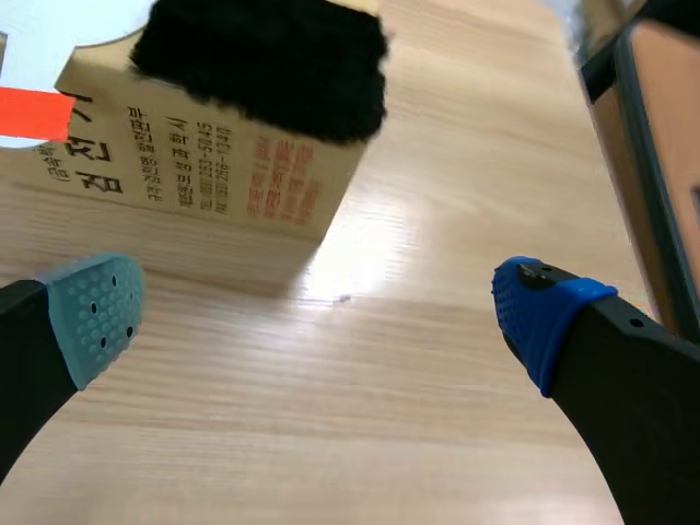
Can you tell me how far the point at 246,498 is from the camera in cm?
20.5

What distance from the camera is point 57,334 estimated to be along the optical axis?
0.275 feet

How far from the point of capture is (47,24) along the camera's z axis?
0.16m

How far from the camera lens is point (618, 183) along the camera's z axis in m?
0.43

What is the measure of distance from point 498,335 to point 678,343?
0.23 metres

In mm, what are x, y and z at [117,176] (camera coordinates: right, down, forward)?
(-122, -42, 216)

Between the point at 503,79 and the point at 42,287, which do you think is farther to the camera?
the point at 503,79

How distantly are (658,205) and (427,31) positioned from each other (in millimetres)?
265

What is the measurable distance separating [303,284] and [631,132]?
38.7cm

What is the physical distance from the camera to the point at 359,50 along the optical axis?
18.3 cm

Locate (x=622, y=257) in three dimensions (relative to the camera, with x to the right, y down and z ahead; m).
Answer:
(0.216, -0.002, 0.344)

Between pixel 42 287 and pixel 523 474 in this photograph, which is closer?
pixel 42 287

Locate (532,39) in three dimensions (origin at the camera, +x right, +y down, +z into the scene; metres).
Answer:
(0.181, -0.228, 0.438)

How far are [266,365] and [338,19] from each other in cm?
17.4

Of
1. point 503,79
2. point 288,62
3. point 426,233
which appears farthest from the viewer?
point 503,79

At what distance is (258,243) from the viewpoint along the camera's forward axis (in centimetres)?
25.9

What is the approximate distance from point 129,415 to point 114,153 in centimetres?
12.5

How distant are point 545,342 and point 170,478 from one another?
18.8 centimetres

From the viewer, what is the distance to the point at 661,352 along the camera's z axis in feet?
0.21

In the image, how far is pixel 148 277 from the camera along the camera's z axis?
23.3 cm

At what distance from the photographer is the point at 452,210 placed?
0.31 metres

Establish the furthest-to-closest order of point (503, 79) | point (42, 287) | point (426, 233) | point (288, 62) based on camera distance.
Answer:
point (503, 79)
point (426, 233)
point (288, 62)
point (42, 287)

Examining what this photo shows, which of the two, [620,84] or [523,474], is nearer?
[523,474]
